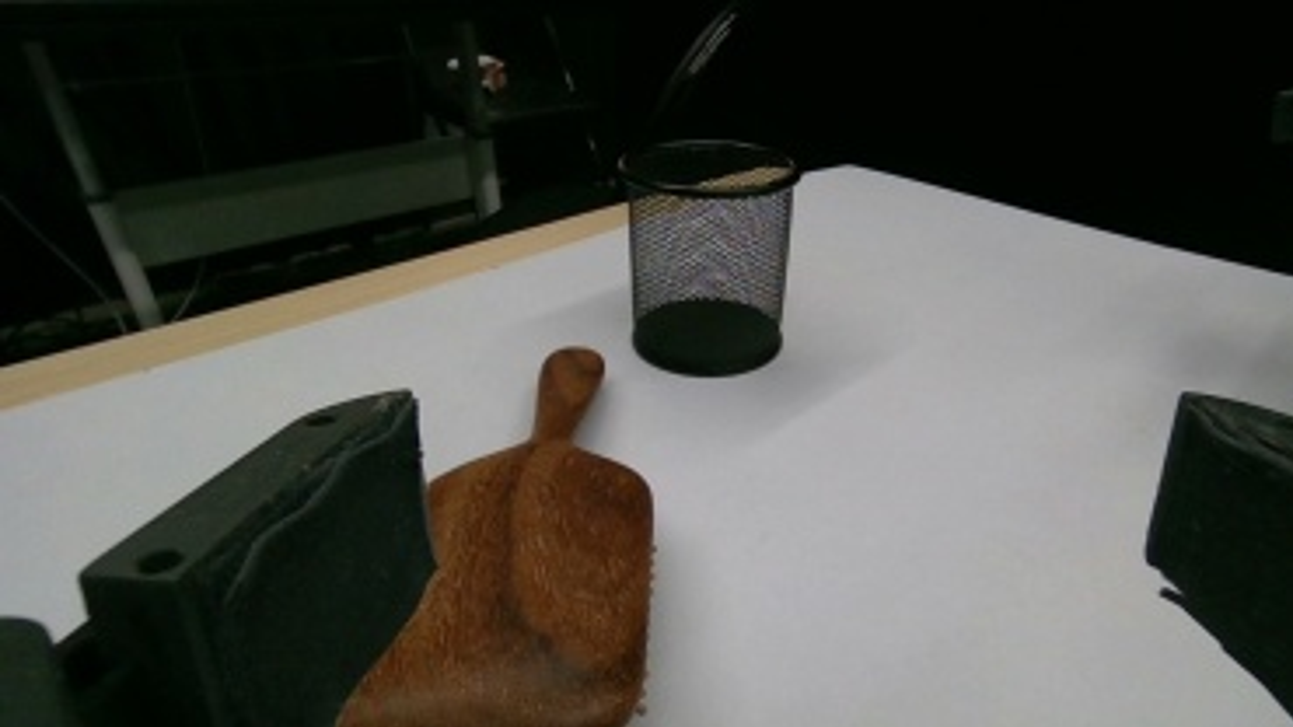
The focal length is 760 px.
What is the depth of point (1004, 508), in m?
0.314
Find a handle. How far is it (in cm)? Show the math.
Pixel: (574, 368)
Edge pixels: (538, 390), (593, 398)
Span in the image = √((593 - 538)² + (398 - 390)²) = 56 px
True span ≈ 2.4 cm
Depth = focal length × true span / span in the image = 760 × 2.4 / 56 = 32.6 cm
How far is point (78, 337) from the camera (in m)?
1.553
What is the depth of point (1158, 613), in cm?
26.8
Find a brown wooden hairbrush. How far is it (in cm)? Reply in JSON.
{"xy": [501, 690], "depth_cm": 17.7}
